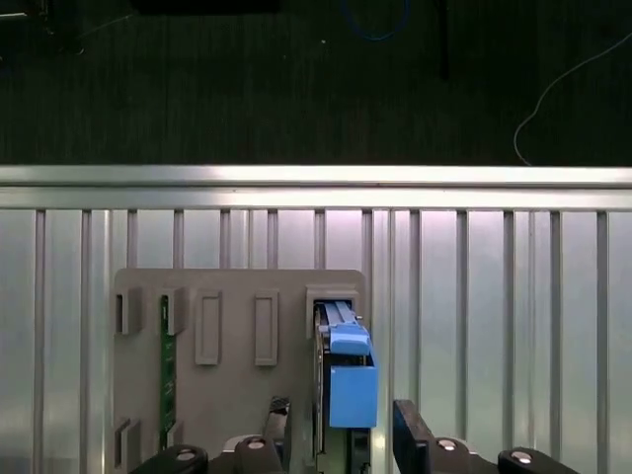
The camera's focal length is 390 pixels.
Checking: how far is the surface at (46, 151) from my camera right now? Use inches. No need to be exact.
45 in

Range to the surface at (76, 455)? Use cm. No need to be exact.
33 cm

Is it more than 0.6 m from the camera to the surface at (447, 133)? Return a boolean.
true

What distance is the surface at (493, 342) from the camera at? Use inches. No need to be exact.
13 in

